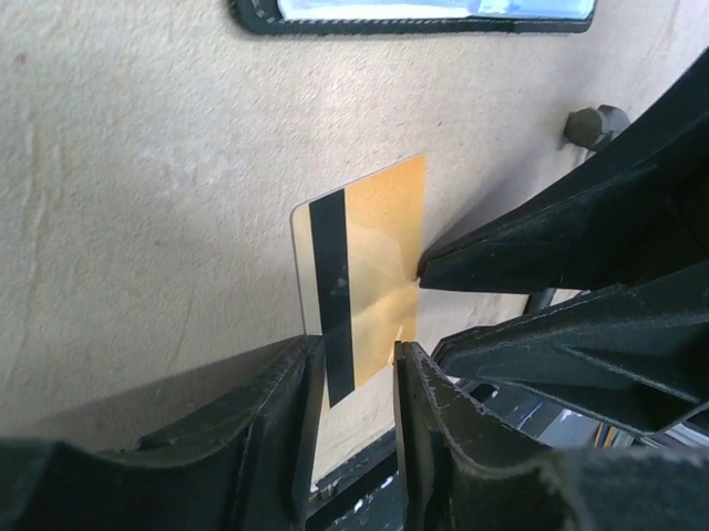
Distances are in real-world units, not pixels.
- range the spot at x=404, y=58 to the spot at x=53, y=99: 8.6 cm.
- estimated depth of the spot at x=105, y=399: 10.9 cm.
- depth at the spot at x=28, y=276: 8.8 cm.
